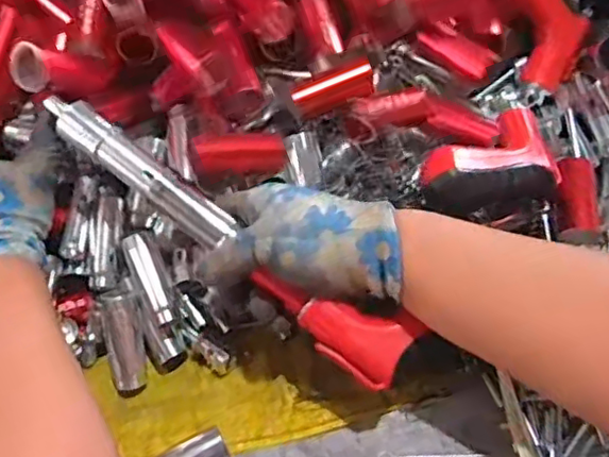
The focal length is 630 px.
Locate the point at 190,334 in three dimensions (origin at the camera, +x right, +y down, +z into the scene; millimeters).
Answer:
(-85, 79, 468)

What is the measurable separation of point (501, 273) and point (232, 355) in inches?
8.41

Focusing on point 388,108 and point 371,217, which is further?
point 388,108

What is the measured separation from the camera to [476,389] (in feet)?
1.47

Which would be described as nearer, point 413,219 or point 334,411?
point 413,219

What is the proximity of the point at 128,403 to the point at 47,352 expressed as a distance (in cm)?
11.0

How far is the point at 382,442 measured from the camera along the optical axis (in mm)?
432

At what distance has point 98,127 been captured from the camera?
0.42 meters

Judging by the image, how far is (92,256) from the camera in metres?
0.47

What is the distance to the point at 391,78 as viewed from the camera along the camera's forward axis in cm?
52.0

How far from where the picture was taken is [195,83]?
1.472 feet

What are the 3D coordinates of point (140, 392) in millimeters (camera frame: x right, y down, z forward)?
(-120, 121, 459)

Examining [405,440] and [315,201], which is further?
[405,440]

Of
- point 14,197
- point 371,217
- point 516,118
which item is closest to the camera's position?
point 371,217

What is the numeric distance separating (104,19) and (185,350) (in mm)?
254

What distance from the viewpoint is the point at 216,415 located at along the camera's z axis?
0.45 meters

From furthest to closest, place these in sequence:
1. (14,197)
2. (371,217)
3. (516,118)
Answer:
(516,118) > (14,197) > (371,217)

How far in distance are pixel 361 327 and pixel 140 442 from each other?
0.18m

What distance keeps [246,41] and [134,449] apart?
11.95 inches

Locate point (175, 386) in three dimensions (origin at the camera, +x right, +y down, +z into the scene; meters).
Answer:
(-0.095, 0.116, 0.460)

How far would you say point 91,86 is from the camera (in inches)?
18.89

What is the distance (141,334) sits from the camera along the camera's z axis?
0.46 m

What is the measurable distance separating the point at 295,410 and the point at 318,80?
9.41 inches
